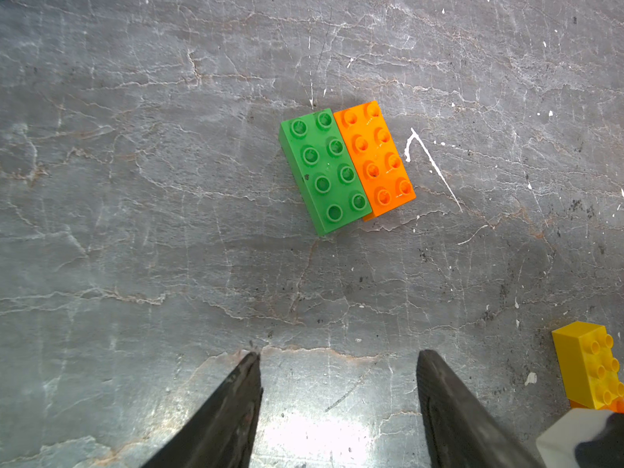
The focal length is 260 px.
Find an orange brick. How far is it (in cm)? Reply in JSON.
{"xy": [377, 161], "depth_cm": 16.0}
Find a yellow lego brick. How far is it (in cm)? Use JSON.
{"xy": [590, 367], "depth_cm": 18.7}
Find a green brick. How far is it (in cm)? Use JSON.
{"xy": [314, 148], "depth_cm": 14.4}
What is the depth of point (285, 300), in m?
0.15
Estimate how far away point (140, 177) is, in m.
0.14
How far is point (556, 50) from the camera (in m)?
0.26
